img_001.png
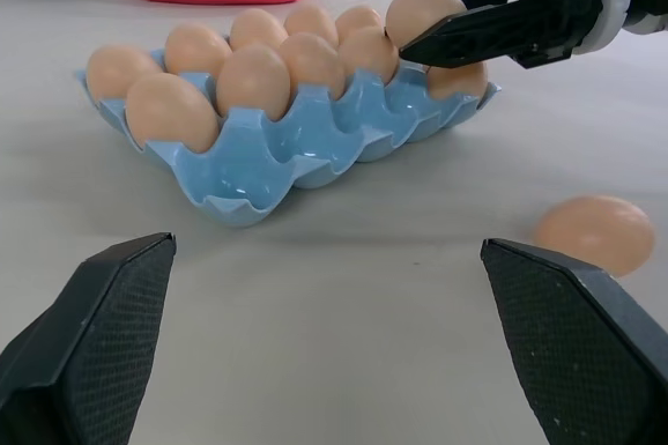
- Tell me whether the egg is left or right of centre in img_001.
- Left
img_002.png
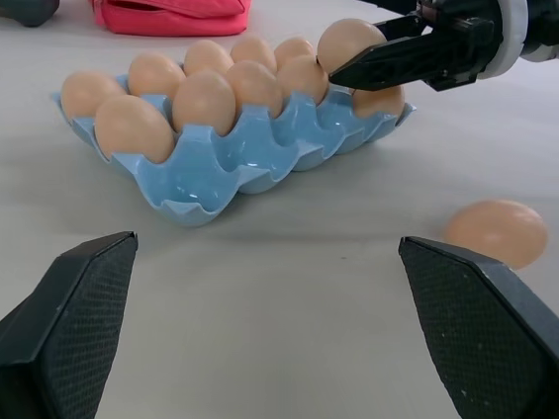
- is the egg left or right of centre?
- Left
